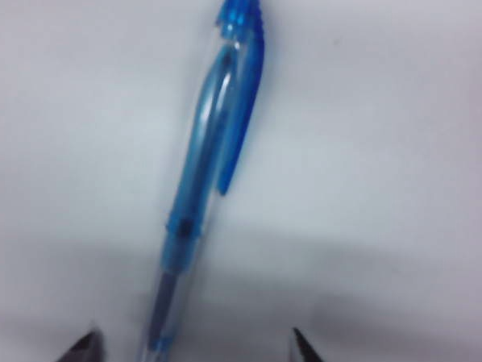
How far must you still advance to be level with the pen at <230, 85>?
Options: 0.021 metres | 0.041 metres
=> 0.041 metres
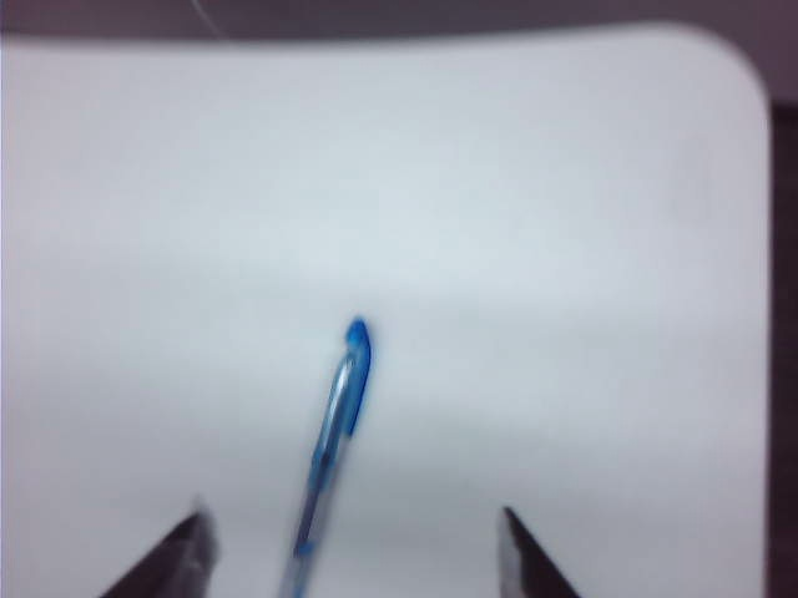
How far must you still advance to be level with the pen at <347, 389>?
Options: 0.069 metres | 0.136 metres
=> 0.136 metres
